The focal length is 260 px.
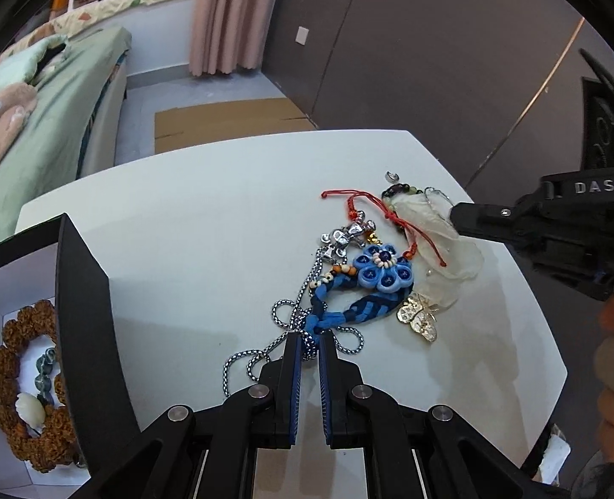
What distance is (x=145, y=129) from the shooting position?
857 mm

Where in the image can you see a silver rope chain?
(283,317)

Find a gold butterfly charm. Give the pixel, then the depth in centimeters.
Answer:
[419, 317], 15.3 centimeters

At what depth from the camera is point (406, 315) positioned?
0.504ft

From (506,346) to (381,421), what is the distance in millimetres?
178

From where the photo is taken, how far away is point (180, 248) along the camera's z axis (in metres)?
0.143

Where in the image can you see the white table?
(204, 215)

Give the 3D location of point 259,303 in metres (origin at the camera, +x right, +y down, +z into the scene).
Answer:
(-0.026, 0.029, 0.138)

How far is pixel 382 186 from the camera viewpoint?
8.65 inches

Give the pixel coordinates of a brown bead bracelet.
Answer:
(8,402)

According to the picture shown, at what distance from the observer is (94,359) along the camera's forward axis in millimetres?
71

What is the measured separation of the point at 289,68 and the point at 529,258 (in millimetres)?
1350

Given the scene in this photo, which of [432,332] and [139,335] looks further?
[432,332]

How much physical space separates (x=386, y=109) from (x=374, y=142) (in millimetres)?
584

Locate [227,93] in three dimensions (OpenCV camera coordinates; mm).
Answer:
(-398, -801, 1124)

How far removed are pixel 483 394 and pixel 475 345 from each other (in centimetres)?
3.9

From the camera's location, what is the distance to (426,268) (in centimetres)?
17.8

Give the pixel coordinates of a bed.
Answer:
(51,117)

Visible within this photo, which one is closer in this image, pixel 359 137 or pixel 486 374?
pixel 486 374

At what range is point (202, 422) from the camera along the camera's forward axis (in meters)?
0.062

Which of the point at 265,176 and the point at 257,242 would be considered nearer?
the point at 257,242

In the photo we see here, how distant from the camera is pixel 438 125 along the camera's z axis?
1.893 ft

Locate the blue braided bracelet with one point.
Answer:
(385,270)
